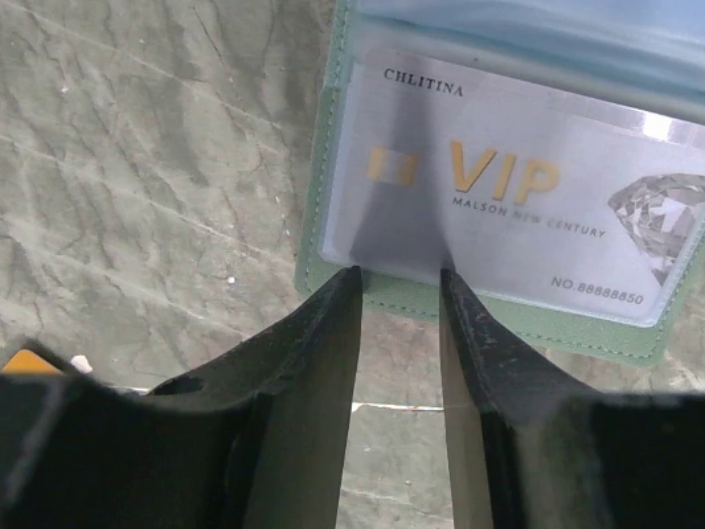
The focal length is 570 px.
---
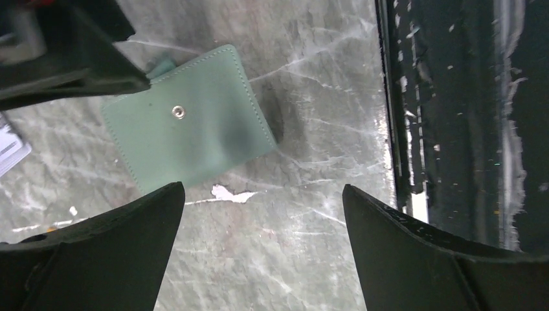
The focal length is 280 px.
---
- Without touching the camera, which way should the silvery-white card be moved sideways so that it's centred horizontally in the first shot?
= left
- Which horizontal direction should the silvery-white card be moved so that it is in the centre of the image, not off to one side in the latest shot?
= right
